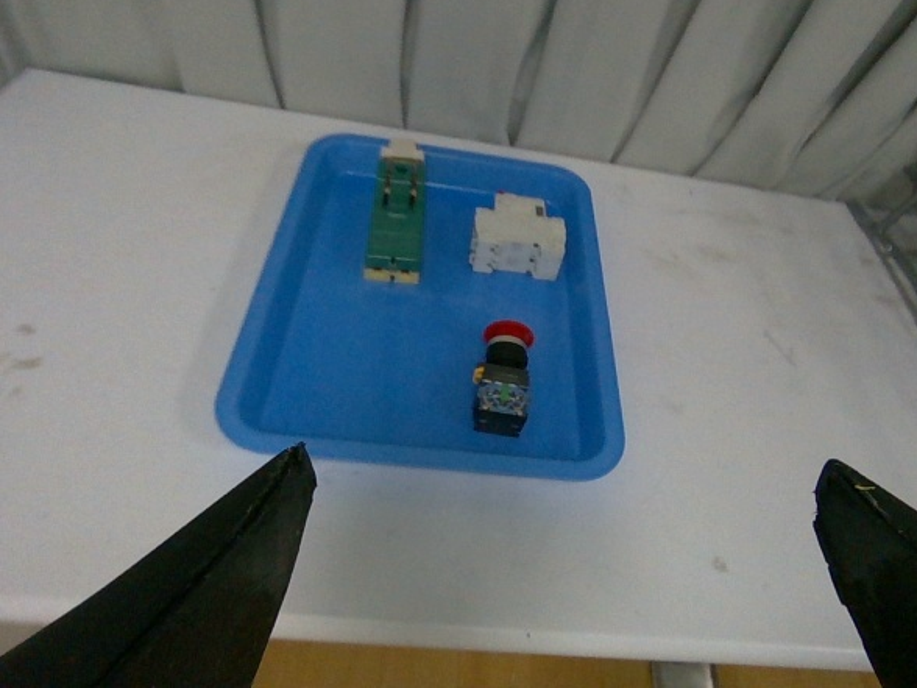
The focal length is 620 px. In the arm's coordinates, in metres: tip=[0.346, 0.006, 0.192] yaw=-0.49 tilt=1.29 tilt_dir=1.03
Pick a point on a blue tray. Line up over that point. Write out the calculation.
Blue tray: pixel (314, 392)
Spot straight below the gripper: below the image
Error right in the image ≈ -0.086 m
Error up in the image ≈ 0.201 m
Image right, in the arm's axes = (cos(yaw), sin(yaw)) = (cos(-0.49), sin(-0.49)) = (0.882, -0.471)
Image up, in the arm's axes = (-sin(yaw), cos(yaw)) = (0.471, 0.882)
Move = error right · image right + error up · image up = -0.086 · (0.882, -0.471) + 0.201 · (0.471, 0.882) = (0.019, 0.218) m
Goal = tip + move = (0.346, 0.006) + (0.019, 0.218) = (0.365, 0.224) m
Distance to move = √(0.019² + 0.218²) = 0.219 m
Lined up before the move (within 0.02 m)? 0.219 ≥ 0.02, so no
